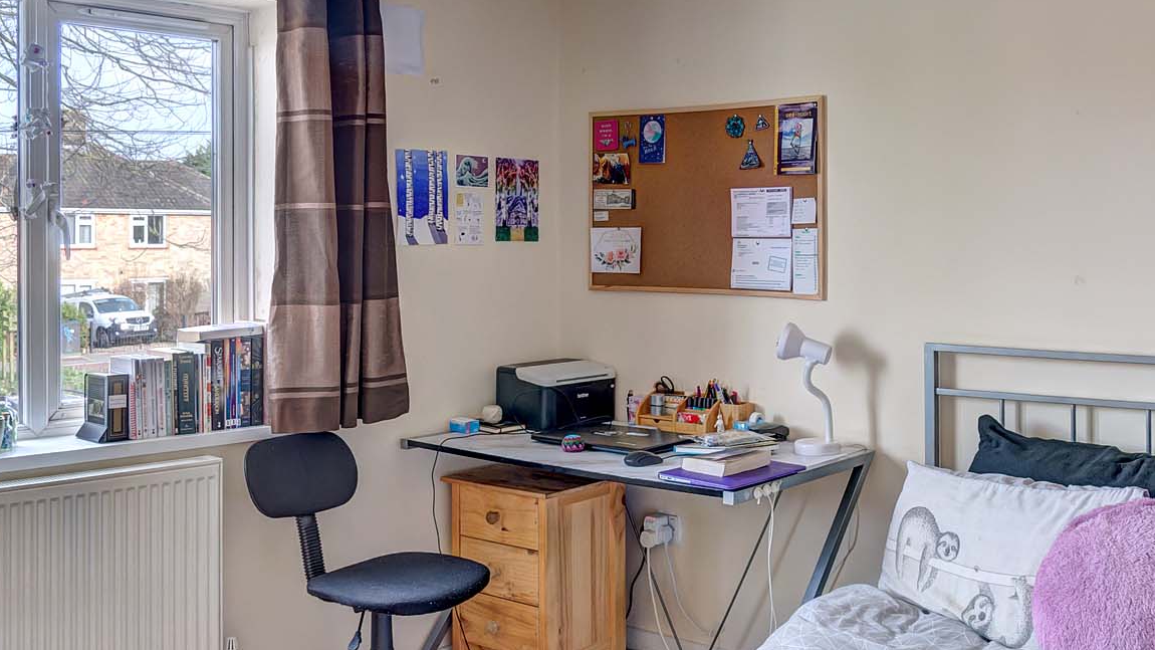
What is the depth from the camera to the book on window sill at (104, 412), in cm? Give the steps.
Edges: (104, 373), (104, 443)
Physical size across the line of sight ≈ 18.1 cm
Apparent size = 443 − 373 = 70 px
Focal length ≈ 1330 px
Depth = focal length × physical size / apparent size = 1330 × 18.1 / 70 = 343.9 cm
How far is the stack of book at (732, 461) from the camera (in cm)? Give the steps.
Edges: (680, 461), (771, 461)
Physical size across the line of sight ≈ 24.7 cm
Apparent size = 771 − 680 = 91 px
Depth = focal length × physical size / apparent size = 1330 × 24.7 / 91 = 361.0 cm
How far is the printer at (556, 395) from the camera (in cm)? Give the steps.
Edges: (496, 396), (616, 396)
Physical size across the line of sight ≈ 39.0 cm
Apparent size = 616 − 496 = 120 px
Depth = focal length × physical size / apparent size = 1330 × 39.0 / 120 = 432.2 cm
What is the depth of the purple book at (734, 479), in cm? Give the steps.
Edges: (665, 477), (806, 467)
Physical size across the line of sight ≈ 37.6 cm
Apparent size = √((806 − 665)² + (477 − 467)²) = 141 px
Depth = focal length × physical size / apparent size = 1330 × 37.6 / 141 = 354.7 cm
